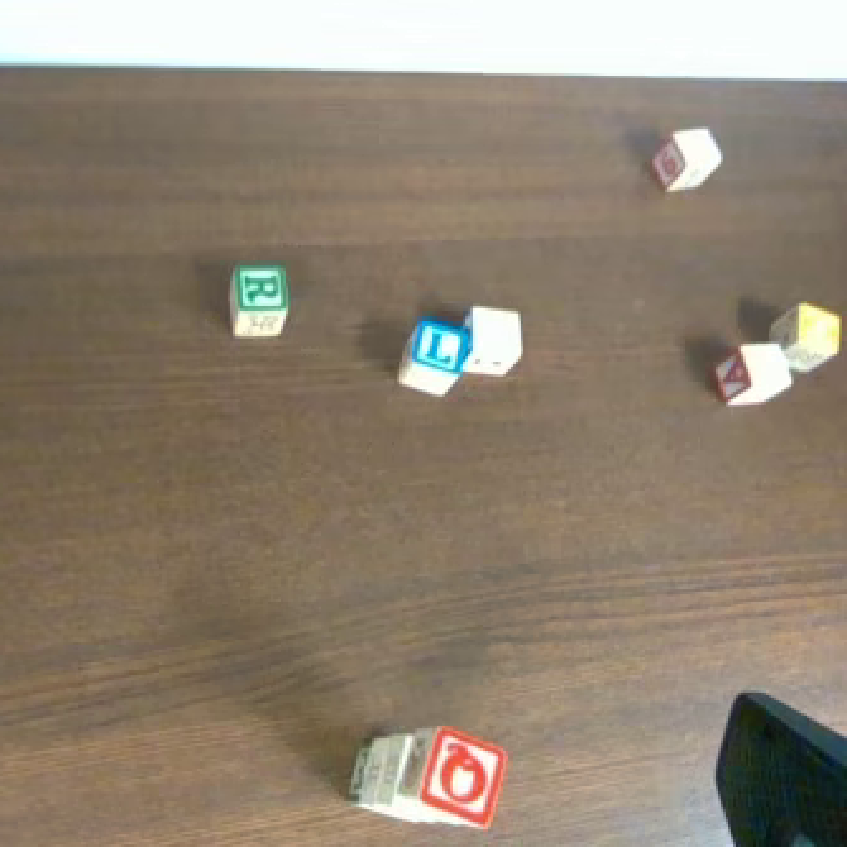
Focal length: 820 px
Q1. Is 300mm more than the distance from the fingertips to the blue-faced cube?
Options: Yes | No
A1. No

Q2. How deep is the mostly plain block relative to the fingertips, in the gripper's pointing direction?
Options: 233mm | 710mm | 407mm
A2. 407mm

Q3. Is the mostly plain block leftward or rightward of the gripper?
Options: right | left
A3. right

